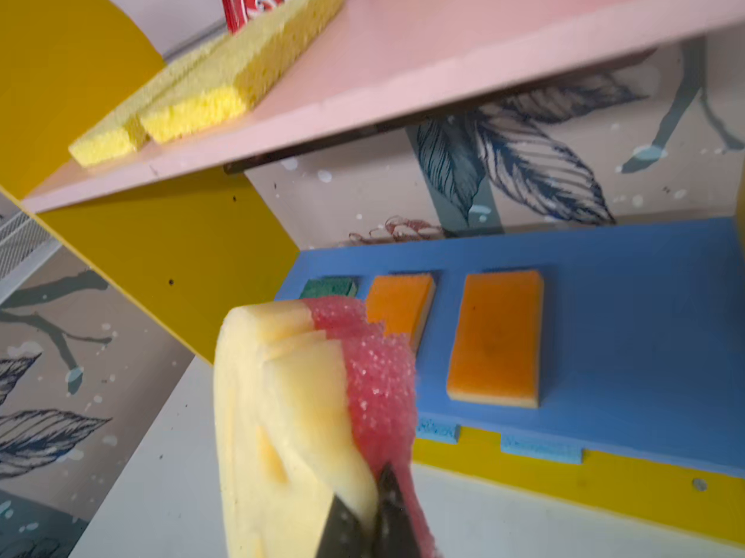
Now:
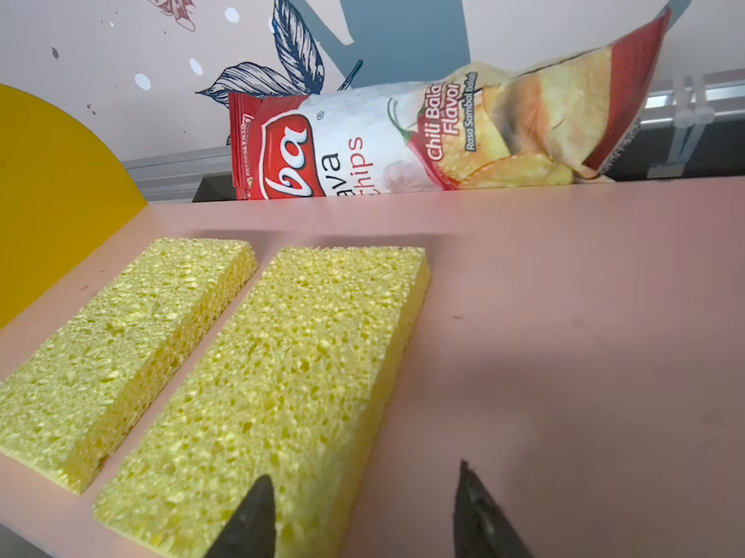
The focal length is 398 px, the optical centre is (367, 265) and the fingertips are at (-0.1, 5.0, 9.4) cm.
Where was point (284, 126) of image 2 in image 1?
out of view
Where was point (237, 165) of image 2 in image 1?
[228, 13]
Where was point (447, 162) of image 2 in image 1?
out of view
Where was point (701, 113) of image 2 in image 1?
out of view
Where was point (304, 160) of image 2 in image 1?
out of view
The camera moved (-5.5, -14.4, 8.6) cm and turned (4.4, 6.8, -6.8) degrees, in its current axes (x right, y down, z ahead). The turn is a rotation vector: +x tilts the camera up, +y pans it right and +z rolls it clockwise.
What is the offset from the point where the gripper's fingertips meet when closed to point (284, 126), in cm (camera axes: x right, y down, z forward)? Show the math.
In image 1: out of view, so can't triangulate
Estimated depth: about 25.8 cm
Right of the camera: about -5.4 cm
Down from the camera: about -8.4 cm
From the fingertips = (right, down, depth) - fingertips = (-5.4, -8.4, 25.8) - (-0.1, 5.0, 9.4) = (-5.3, -13.4, 16.4) cm
Would closing now pinch that exact spot? no
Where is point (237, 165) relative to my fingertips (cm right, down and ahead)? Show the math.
In image 1: (228, 13)
Lens distortion: small, but non-square pixels can throw off triangulation
Estimated depth: about 29.7 cm
Right of the camera: about -9.7 cm
Down from the camera: about -7.0 cm
From the fingertips = (right, down, depth) - fingertips = (-9.7, -7.0, 29.7) - (-0.1, 5.0, 9.4) = (-9.6, -12.0, 20.3) cm
Would closing now pinch that exact spot? no
